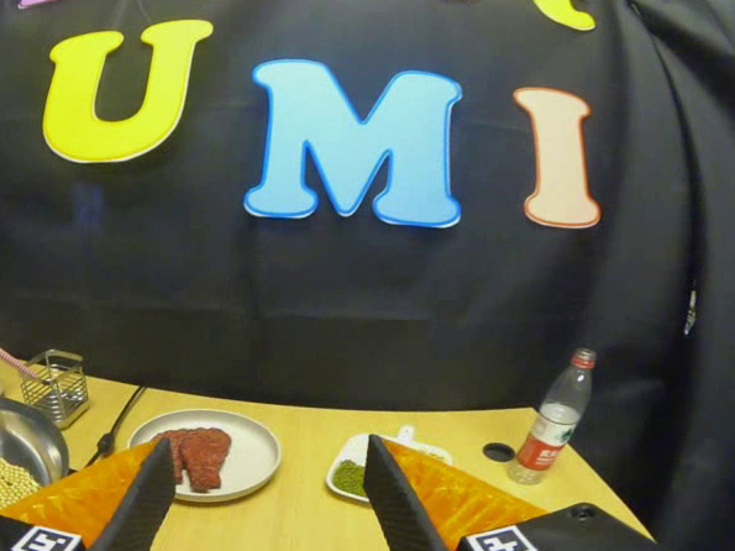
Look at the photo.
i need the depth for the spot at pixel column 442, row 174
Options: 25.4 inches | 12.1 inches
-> 25.4 inches
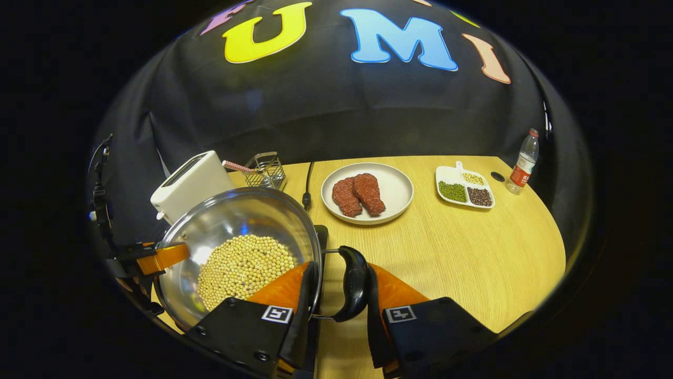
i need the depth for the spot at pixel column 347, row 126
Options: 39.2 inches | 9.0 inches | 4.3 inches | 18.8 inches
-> 18.8 inches
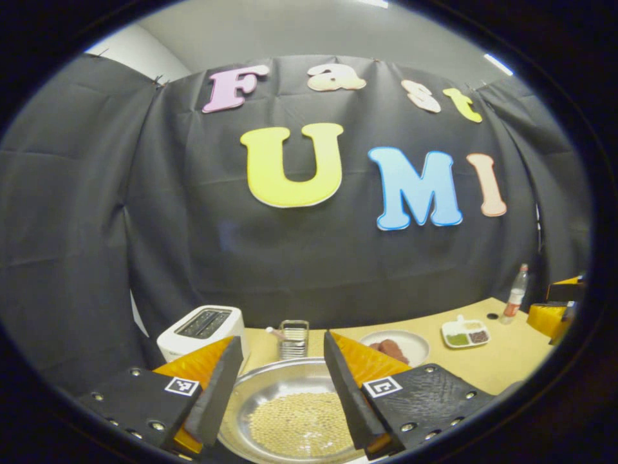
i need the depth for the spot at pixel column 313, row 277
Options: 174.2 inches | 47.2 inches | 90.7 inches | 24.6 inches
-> 24.6 inches
